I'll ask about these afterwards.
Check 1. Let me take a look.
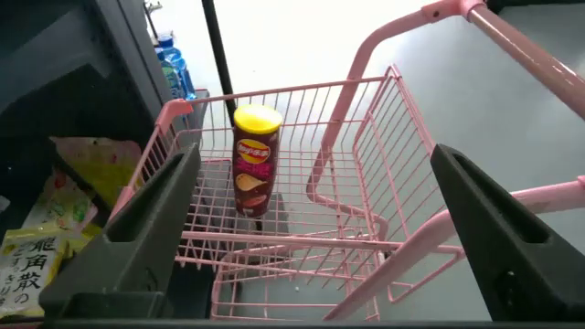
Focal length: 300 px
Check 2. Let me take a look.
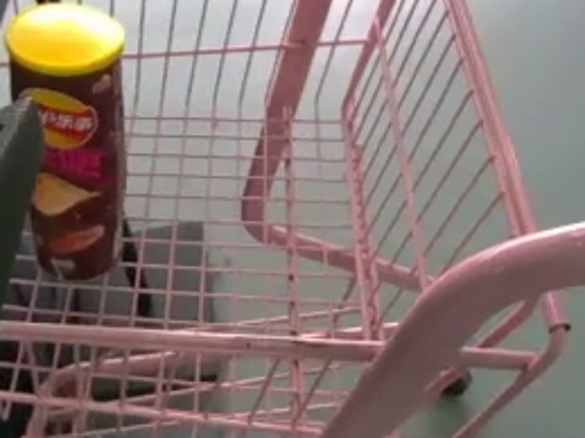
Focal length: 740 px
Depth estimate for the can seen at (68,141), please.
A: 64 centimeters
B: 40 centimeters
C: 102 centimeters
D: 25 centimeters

B: 40 centimeters

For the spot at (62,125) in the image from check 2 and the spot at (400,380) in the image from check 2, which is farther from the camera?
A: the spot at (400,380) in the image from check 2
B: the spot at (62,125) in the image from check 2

B: the spot at (62,125) in the image from check 2

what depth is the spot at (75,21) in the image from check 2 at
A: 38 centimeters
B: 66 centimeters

A: 38 centimeters

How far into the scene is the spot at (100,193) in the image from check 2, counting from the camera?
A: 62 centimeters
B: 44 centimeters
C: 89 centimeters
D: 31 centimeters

B: 44 centimeters

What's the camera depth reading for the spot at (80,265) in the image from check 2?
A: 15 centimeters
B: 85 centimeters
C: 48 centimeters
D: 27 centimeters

C: 48 centimeters

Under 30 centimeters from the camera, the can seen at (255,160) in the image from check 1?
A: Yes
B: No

B: No

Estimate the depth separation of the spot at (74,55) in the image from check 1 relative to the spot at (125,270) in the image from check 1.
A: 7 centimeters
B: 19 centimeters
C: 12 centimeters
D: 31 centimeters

D: 31 centimeters

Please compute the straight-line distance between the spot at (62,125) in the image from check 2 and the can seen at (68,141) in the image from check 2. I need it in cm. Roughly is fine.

1 centimeter

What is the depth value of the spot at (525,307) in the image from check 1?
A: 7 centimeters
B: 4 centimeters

A: 7 centimeters

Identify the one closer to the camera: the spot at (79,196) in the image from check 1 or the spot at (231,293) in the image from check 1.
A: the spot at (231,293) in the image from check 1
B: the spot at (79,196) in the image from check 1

B: the spot at (79,196) in the image from check 1

